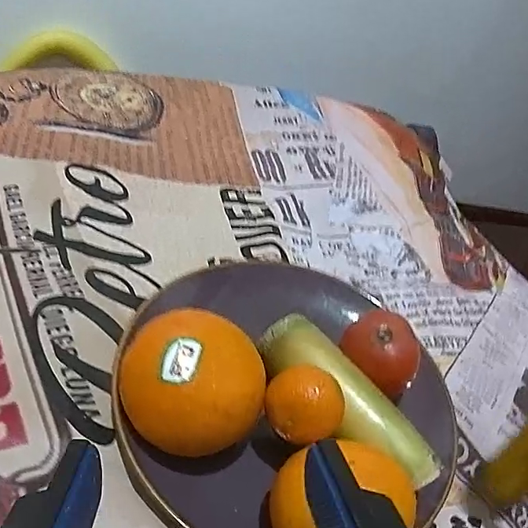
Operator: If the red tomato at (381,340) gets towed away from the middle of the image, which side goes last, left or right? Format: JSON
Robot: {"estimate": "left"}
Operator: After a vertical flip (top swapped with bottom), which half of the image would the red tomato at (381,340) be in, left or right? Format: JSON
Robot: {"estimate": "right"}
